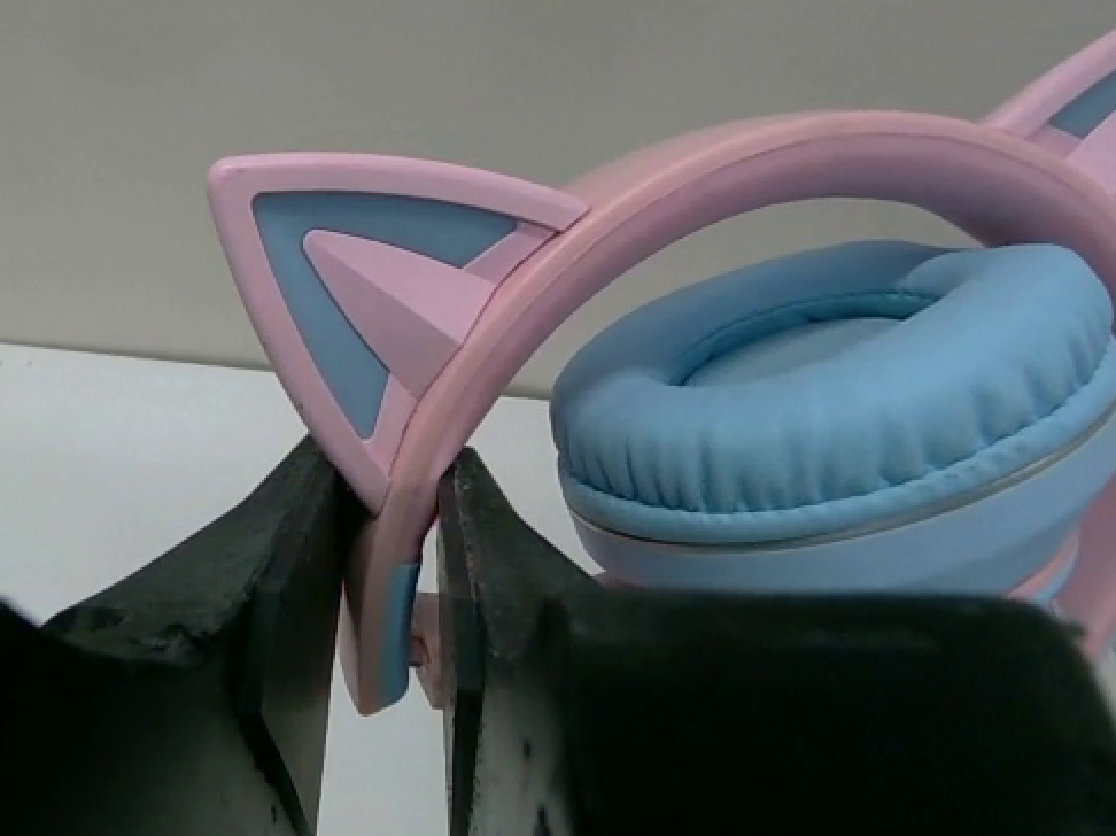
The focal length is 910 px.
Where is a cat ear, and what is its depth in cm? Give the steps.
Location: (359, 269)
Edge pixels: (212, 170), (460, 343)
Apparent size = √((460 - 212)² + (343 - 170)²) = 302 px
Actual size ≈ 3.9 cm
Distance from the camera = focal length · actual size / apparent size = 910 · 3.9 / 302 = 11.8 cm
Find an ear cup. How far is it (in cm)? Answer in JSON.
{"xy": [841, 384], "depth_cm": 12.1}
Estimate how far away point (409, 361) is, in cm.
12.4
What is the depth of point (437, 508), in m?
0.108
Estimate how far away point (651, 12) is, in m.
0.559
